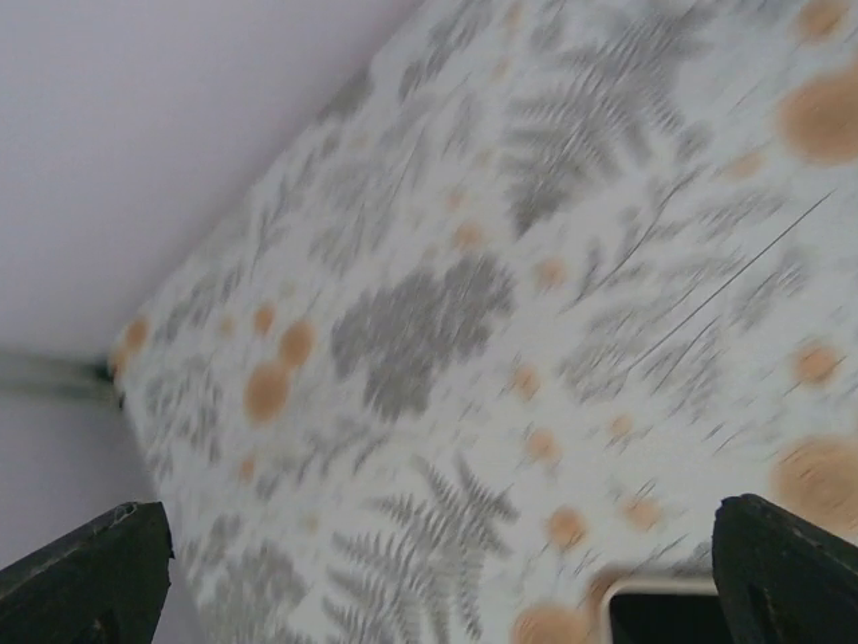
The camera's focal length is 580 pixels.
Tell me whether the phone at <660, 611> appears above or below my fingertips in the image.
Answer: below
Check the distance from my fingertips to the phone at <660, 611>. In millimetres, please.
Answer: 212mm
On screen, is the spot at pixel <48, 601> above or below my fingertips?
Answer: below
